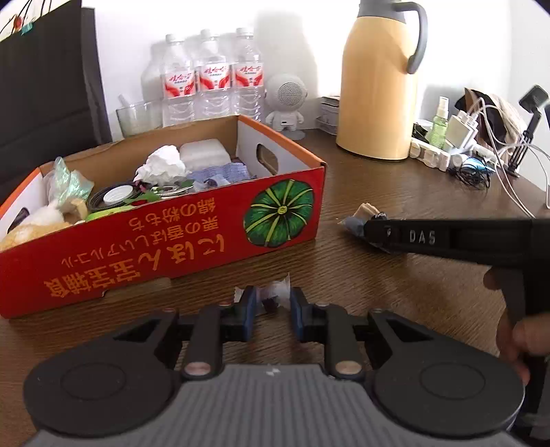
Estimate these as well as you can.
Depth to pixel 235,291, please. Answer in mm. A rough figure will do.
177 millimetres
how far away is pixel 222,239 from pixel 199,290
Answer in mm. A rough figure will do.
42 millimetres
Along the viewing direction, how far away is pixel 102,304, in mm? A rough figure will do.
163 millimetres
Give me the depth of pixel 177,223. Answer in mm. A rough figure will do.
162 millimetres
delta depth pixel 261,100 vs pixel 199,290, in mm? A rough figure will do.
263 millimetres
